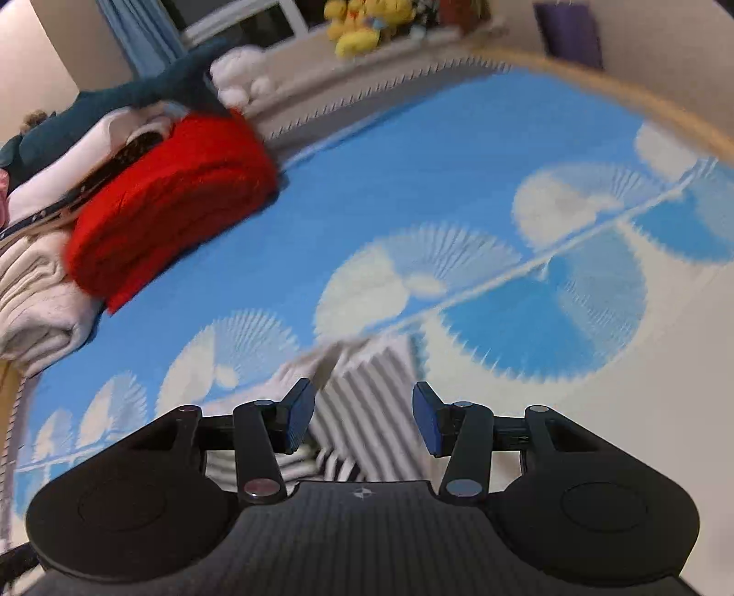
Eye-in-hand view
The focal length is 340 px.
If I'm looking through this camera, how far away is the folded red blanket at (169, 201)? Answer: 61.8 cm
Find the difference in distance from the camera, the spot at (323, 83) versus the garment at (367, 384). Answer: 61.0 cm
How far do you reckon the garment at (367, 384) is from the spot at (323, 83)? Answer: 105.3 cm
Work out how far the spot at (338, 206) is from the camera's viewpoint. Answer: 61.6 cm
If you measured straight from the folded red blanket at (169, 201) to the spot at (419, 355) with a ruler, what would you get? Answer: 60.2 cm
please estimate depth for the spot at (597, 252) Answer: 35.0 cm
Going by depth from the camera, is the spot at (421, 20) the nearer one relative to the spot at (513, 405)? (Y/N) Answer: N
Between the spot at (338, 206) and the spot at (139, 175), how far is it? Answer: 46.3 cm
